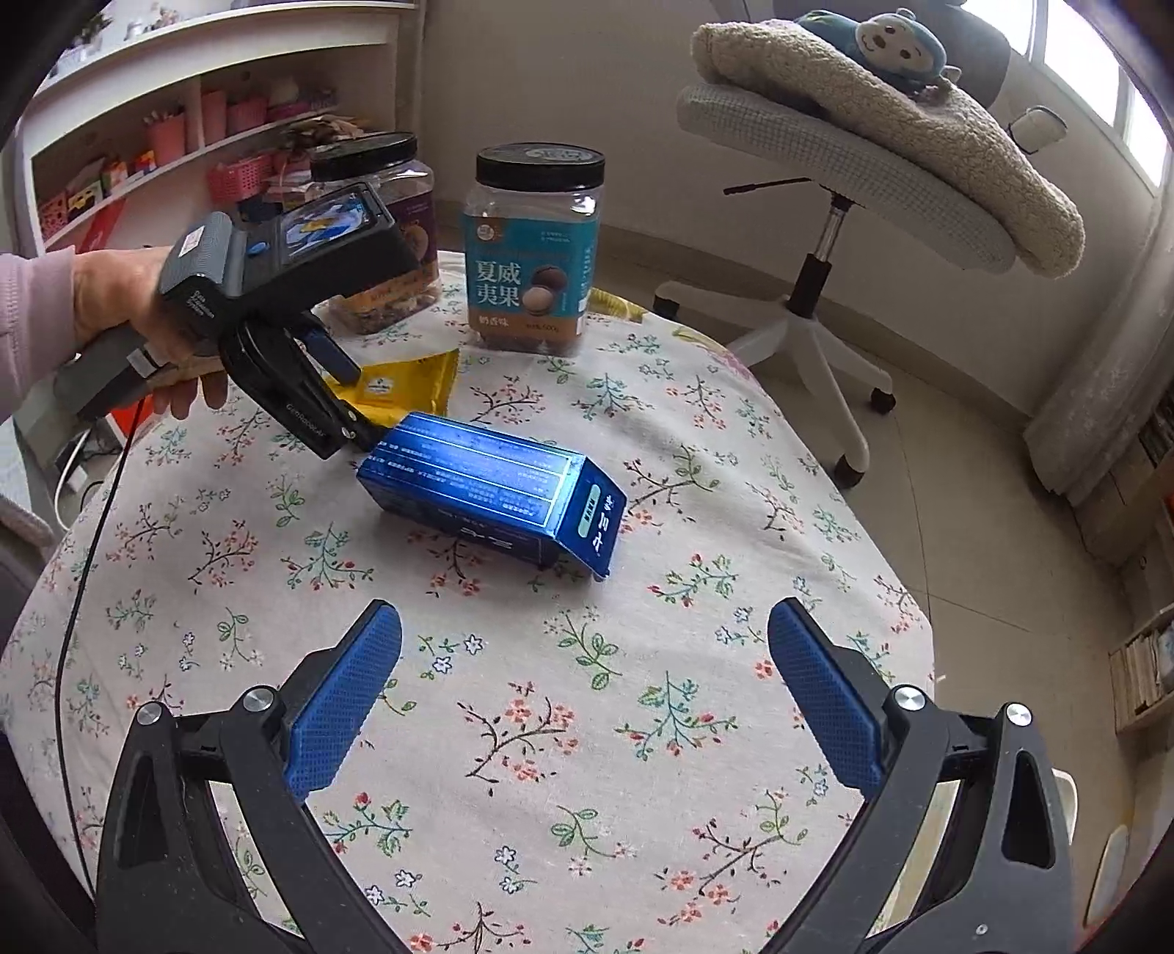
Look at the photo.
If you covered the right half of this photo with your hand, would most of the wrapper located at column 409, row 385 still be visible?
yes
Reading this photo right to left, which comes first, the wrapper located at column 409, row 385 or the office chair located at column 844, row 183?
the office chair
